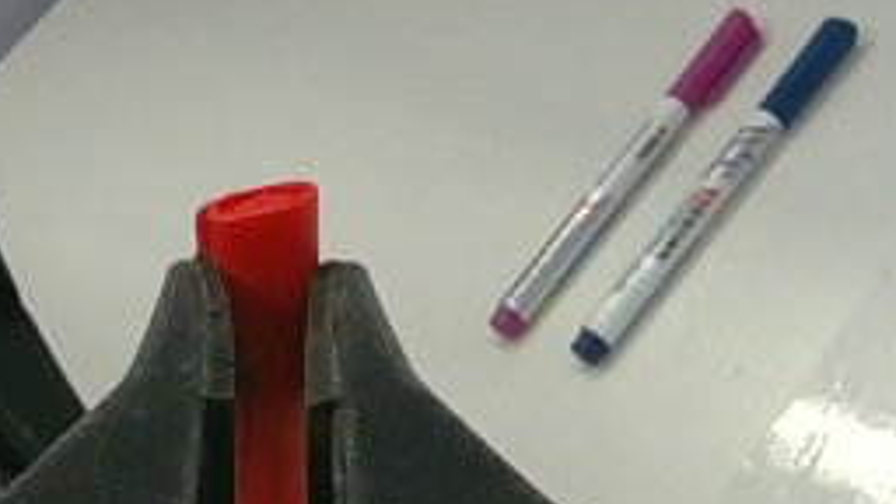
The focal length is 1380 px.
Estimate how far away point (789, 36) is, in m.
0.464
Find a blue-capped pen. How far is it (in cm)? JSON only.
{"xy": [834, 40], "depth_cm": 44.0}
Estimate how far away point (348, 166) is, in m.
0.553
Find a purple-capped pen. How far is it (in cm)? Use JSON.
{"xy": [733, 43], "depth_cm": 46.4}
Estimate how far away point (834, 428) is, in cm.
36.4
